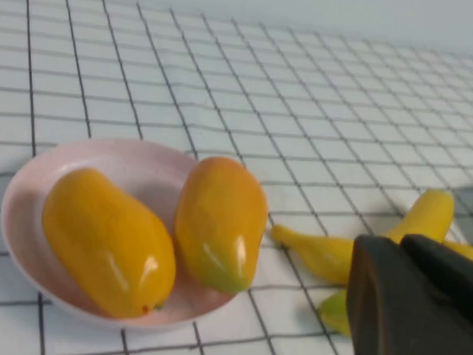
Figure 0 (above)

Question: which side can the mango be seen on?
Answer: left

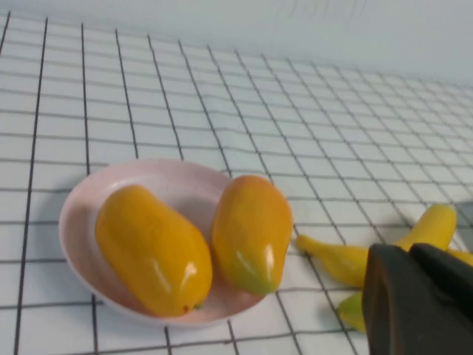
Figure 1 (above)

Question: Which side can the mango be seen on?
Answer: left

